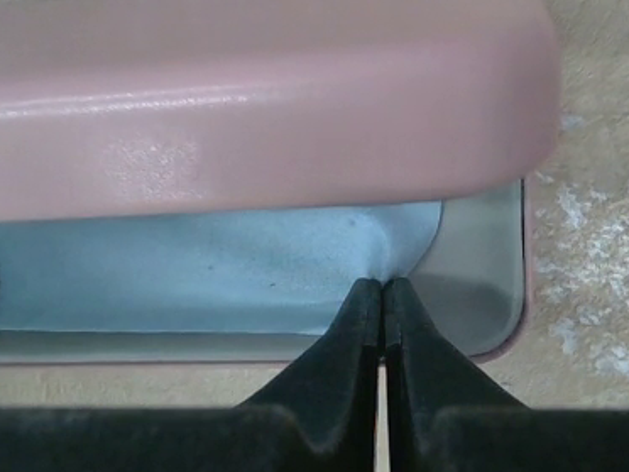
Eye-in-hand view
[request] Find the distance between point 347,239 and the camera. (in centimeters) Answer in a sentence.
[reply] Point 347,239 appears at a camera distance of 15.1cm.
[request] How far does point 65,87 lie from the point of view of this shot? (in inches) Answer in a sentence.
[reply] Looking through the camera, point 65,87 is about 3.6in away.
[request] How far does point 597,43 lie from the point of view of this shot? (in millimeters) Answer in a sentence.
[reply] In this image, the depth of point 597,43 is roughly 128mm.
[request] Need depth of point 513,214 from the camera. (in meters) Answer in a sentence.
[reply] Point 513,214 has a depth from the camera of 0.141m.
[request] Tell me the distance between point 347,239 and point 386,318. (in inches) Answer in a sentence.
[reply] As the crow flies, point 347,239 to point 386,318 is 1.4in.
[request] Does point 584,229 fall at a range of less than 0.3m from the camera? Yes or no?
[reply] yes
